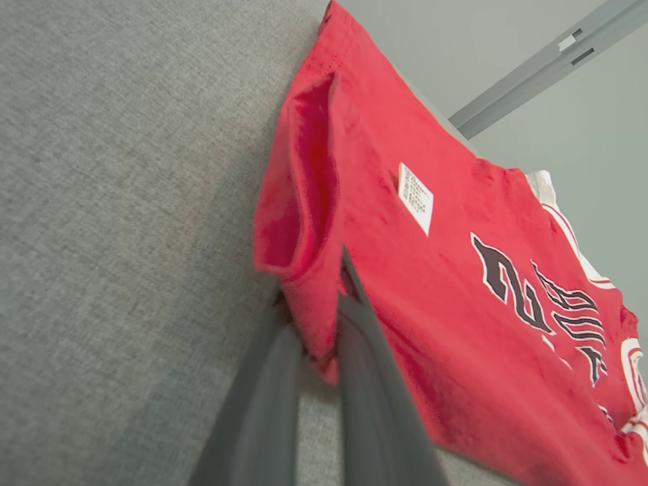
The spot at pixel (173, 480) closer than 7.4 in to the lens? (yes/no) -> Yes
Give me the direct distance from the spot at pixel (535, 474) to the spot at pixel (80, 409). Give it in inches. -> 7.0
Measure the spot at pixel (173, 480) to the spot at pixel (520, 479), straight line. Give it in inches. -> 5.9
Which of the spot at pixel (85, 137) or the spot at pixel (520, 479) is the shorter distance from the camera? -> spot at pixel (85, 137)
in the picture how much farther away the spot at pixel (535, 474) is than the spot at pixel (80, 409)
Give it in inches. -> 3.2
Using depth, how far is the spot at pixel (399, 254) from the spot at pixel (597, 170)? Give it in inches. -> 29.4
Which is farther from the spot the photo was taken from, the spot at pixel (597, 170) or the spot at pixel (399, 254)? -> spot at pixel (597, 170)
